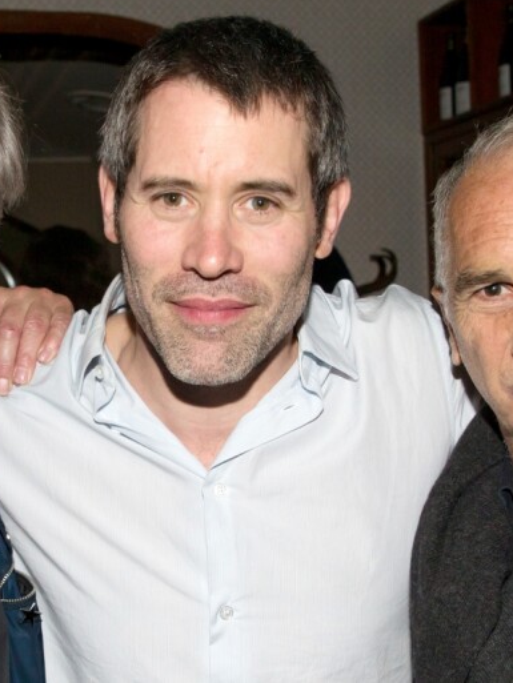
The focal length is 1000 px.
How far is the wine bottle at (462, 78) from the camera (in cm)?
417.6
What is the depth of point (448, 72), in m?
4.359
